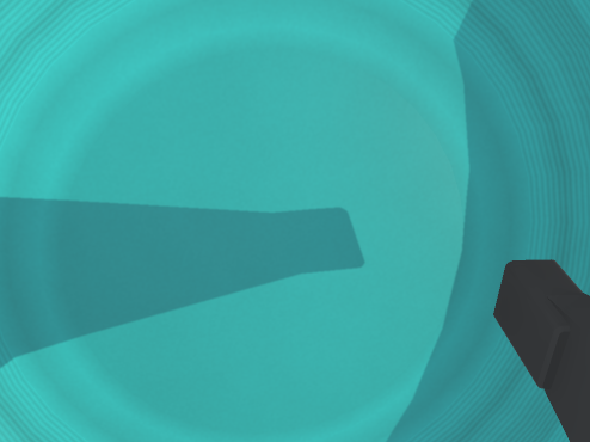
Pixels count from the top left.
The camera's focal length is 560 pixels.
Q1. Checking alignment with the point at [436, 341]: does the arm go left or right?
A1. right

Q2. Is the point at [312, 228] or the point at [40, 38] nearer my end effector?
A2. the point at [312, 228]

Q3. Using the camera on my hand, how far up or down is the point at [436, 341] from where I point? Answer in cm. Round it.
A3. 2 cm down

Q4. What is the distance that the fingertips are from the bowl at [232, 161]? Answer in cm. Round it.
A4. 2 cm

